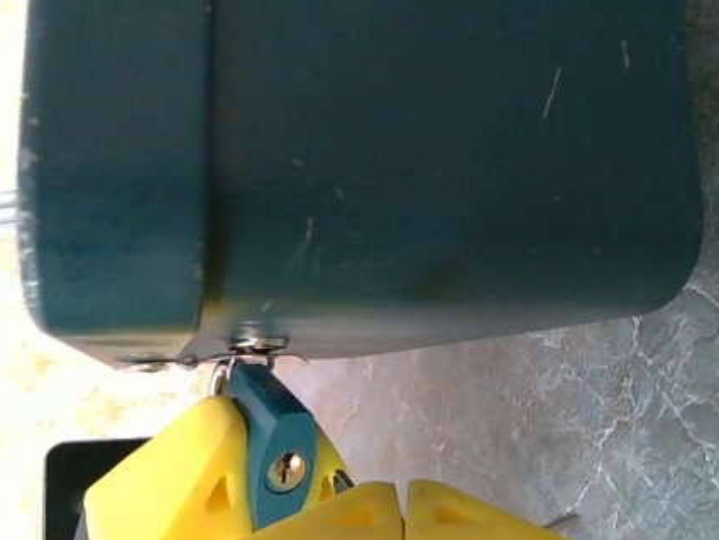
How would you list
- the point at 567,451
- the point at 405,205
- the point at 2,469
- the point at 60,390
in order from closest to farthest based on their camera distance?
the point at 405,205 < the point at 567,451 < the point at 2,469 < the point at 60,390

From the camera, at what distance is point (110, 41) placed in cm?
7.3

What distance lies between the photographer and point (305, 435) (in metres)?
0.124

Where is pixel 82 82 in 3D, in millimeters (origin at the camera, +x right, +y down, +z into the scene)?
(-29, -20, 72)

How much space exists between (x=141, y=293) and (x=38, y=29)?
0.098 ft

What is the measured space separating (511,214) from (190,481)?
0.079 meters

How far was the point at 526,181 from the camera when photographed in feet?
0.260

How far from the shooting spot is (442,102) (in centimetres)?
7.7

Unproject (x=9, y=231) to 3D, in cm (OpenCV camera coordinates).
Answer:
(-41.0, -4.6, 80.4)

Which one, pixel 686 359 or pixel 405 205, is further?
pixel 686 359

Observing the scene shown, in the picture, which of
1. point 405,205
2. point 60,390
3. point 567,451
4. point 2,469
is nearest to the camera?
point 405,205

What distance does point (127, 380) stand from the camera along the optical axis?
0.756 metres

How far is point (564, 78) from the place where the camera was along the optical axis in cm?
8.1

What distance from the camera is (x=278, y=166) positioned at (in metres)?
0.076

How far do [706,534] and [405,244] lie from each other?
0.096 m

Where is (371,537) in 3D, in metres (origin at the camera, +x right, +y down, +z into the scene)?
(0.001, 0.030, 0.074)

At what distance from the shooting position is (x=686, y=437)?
0.408 ft

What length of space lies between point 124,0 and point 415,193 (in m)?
0.038

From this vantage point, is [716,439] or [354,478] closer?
[716,439]

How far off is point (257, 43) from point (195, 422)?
0.269ft

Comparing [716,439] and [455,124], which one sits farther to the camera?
[716,439]

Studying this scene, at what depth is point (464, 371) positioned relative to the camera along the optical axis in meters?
0.213

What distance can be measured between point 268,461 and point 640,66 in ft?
0.293
